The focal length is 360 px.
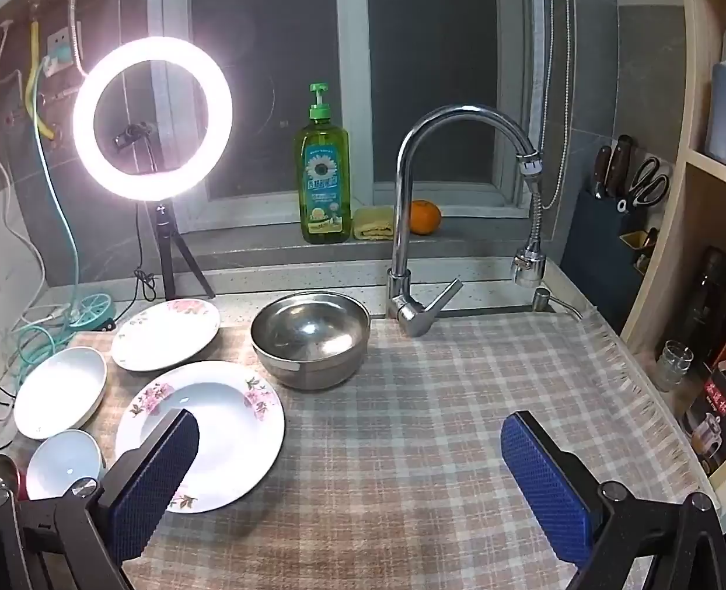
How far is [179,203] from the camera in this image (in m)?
0.692

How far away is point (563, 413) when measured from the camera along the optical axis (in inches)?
15.15

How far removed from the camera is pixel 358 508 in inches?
11.85

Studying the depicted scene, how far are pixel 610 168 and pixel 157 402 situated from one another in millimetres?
804

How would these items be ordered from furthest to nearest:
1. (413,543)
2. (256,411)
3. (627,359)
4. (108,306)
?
(108,306)
(627,359)
(256,411)
(413,543)

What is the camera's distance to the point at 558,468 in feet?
0.242

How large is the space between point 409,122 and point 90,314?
2.469 ft

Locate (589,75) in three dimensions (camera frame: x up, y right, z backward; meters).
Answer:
(0.415, 0.429, -0.485)

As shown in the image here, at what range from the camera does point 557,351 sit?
47.8 cm

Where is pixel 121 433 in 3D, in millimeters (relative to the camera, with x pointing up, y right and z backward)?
(-159, -278, -327)

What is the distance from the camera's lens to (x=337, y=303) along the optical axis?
47.5 centimetres

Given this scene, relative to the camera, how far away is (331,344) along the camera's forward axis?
45.2 cm

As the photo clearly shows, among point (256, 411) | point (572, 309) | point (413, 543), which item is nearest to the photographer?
point (413, 543)

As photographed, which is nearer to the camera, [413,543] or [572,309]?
[413,543]

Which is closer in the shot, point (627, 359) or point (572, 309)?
point (627, 359)

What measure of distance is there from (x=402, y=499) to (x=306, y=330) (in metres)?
0.246

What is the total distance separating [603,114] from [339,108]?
1.729ft

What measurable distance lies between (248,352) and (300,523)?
261mm

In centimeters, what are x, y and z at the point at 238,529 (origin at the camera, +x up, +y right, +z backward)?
(-22.1, -11.6, -27.4)

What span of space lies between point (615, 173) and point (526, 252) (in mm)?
284

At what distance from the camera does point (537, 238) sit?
45.7cm

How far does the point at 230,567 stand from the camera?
9.43 inches

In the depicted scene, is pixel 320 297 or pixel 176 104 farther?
pixel 176 104
